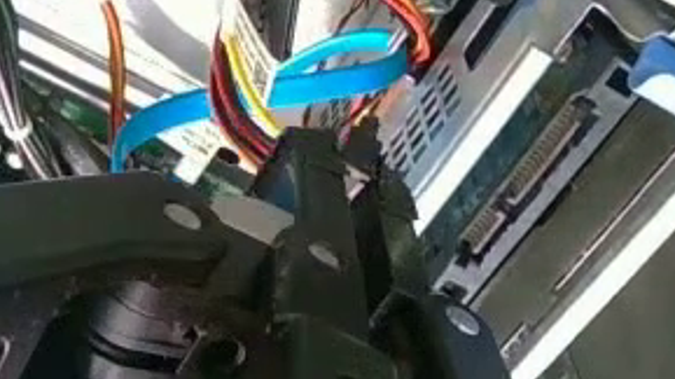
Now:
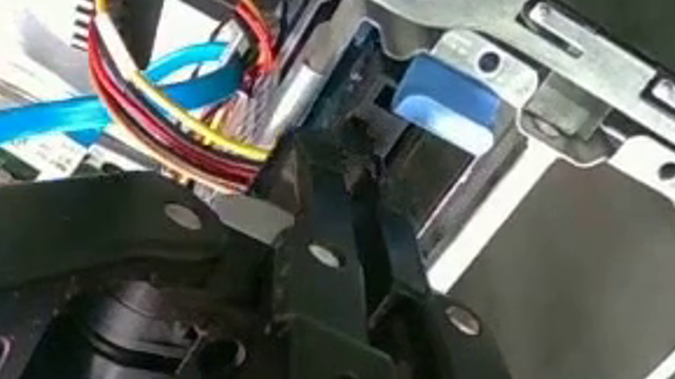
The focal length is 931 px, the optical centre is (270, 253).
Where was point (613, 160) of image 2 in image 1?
out of view
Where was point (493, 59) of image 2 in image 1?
out of view
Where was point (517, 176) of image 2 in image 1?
out of view
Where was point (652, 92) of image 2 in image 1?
out of view
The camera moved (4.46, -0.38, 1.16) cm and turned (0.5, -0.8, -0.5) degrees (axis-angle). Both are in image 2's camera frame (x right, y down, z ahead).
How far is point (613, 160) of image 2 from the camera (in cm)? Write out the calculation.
Match in image 1: out of view, so can't triangulate
Estimated depth ~ 15.1 cm
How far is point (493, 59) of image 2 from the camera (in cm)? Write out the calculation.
Match in image 1: out of view, so can't triangulate
Estimated depth ~ 14.4 cm
